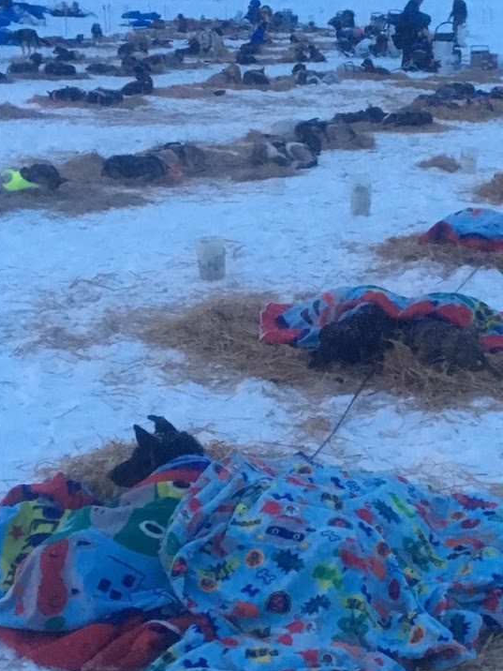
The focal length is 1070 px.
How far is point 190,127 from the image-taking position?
15.3 metres

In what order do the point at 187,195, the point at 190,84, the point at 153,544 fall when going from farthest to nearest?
the point at 190,84 → the point at 187,195 → the point at 153,544

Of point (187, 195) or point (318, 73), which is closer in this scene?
point (187, 195)

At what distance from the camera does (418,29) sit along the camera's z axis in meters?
22.2

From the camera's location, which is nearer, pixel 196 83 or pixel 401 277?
pixel 401 277

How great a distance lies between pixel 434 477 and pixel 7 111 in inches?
519

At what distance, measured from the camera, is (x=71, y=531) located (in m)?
3.79

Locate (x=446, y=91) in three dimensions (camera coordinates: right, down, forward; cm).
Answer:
(322, -404, 1758)

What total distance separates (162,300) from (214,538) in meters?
3.89

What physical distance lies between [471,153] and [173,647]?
9438mm

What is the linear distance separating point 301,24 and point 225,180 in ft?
84.1

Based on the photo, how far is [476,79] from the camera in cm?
2119

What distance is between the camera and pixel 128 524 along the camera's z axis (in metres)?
3.79

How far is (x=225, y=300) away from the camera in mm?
7116

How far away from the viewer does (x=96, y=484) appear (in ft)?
14.9

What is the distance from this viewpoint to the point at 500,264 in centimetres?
779

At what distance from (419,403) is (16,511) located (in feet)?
7.20

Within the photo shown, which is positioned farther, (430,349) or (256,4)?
(256,4)

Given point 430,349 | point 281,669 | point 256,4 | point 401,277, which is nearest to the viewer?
point 281,669

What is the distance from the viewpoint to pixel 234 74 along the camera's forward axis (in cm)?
2034

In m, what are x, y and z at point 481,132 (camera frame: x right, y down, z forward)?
(3.19, -2.81, 14.66)

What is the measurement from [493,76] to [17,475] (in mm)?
18687

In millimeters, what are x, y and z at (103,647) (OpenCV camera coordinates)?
(-473, 1000, 3478)
